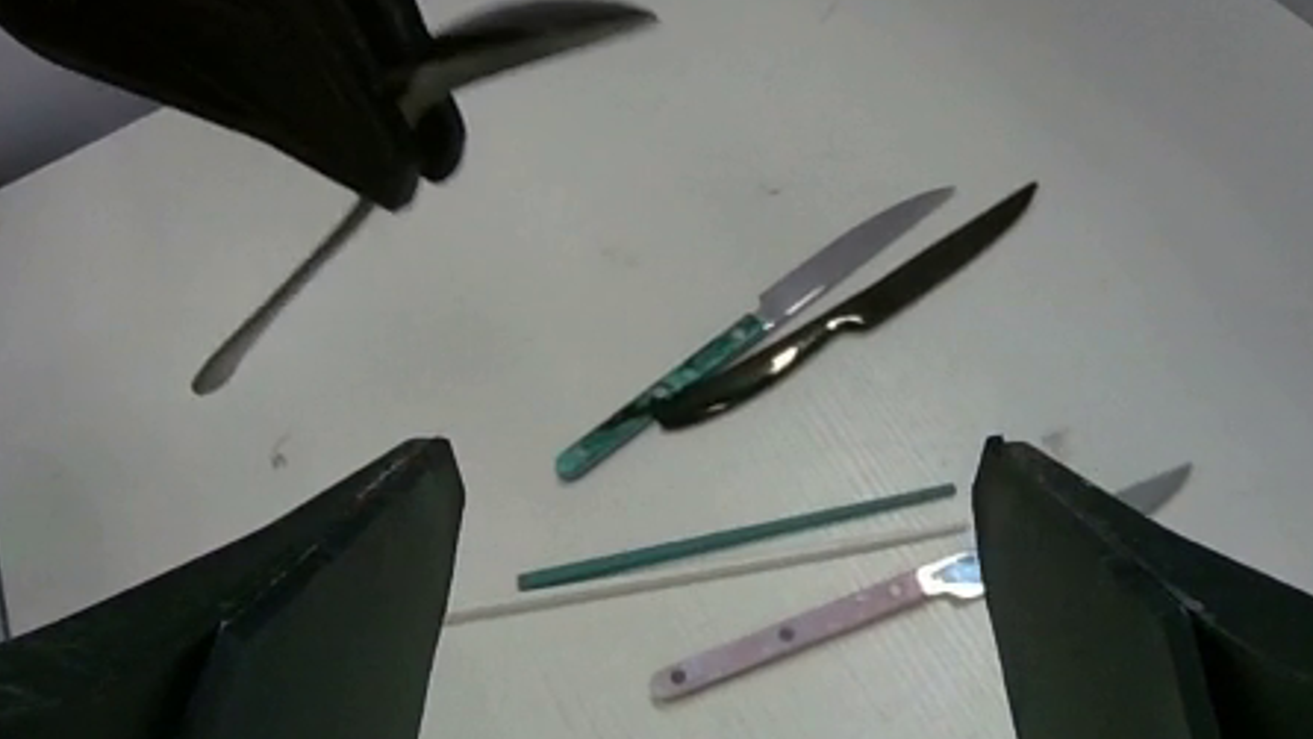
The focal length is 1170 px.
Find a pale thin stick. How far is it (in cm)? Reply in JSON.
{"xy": [919, 534], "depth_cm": 47.4}
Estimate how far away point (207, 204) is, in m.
0.652
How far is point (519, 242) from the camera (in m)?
0.597
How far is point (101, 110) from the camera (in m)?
0.739
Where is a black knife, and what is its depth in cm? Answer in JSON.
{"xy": [731, 387], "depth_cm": 52.4}
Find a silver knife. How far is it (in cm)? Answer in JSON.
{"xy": [887, 225], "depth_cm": 56.5}
